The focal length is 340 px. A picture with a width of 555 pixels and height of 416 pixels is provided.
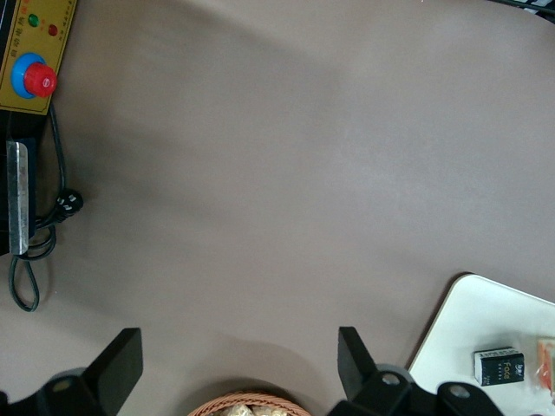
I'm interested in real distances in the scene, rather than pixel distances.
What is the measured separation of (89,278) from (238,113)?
0.354m

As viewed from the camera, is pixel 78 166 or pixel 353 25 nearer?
pixel 353 25

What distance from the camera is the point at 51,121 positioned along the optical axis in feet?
1.604

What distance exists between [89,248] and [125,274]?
69 millimetres

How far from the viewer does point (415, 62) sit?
1.528 ft

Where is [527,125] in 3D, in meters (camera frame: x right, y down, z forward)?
(0.355, -0.125, 0.479)

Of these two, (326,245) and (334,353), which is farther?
(334,353)

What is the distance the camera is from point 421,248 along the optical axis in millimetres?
513

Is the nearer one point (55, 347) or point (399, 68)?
point (399, 68)

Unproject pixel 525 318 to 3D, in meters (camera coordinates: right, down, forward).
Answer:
(0.388, 0.167, 0.527)

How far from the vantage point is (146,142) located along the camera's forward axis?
1.619ft

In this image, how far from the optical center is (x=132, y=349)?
12.4cm

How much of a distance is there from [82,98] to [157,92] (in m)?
0.110

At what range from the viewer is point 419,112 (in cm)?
47.8

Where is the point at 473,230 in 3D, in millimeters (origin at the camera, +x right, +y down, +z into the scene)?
(294, 28, 507)

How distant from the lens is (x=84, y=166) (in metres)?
0.505

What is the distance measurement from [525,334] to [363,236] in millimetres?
307

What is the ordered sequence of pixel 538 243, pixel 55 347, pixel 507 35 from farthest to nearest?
pixel 55 347 → pixel 538 243 → pixel 507 35

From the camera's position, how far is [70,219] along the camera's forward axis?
521 mm

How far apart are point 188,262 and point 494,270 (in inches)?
18.71

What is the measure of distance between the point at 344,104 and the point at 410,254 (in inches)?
9.72

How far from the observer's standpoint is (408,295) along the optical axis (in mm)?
528

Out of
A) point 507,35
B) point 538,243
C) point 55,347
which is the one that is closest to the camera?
point 507,35
